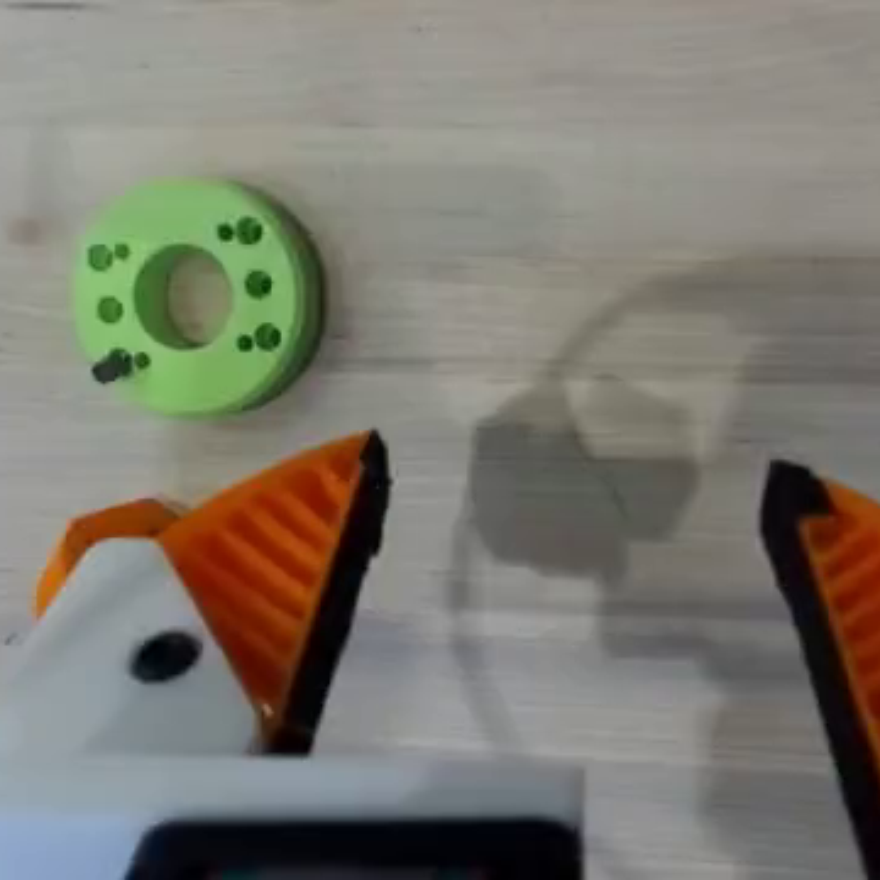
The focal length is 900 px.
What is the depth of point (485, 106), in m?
0.325
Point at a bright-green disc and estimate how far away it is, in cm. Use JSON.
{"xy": [177, 218], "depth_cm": 32.0}
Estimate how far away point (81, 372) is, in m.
0.349
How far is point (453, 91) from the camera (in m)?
0.326
